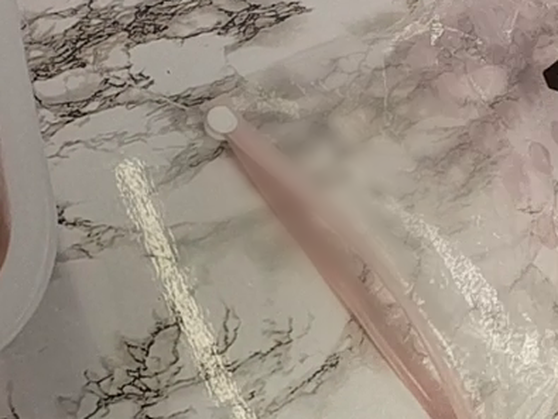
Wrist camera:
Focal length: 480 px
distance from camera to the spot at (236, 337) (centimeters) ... 22.4
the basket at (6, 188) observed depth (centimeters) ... 11.9
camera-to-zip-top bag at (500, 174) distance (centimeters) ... 30.3
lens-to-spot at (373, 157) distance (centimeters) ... 27.9
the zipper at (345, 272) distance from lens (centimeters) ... 25.0
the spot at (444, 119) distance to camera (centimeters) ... 30.4
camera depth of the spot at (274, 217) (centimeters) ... 25.0
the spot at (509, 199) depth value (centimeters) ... 29.8
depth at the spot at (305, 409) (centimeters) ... 22.1
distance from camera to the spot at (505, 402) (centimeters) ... 24.9
